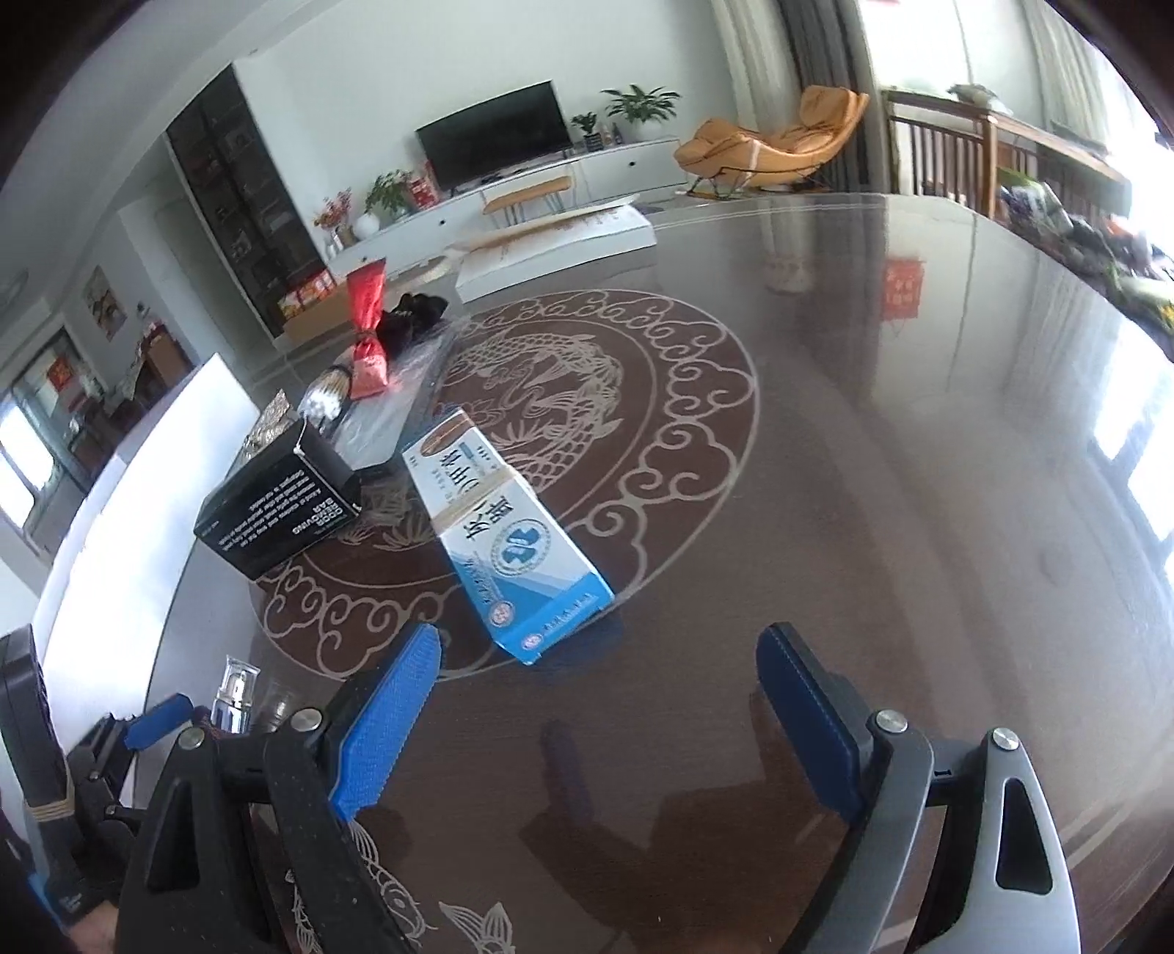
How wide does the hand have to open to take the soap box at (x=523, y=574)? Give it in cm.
4.2 centimetres.

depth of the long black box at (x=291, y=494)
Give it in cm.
21.1 centimetres.

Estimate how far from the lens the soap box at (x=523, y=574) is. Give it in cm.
15.4 centimetres.

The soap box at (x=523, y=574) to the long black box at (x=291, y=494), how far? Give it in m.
0.157 metres.

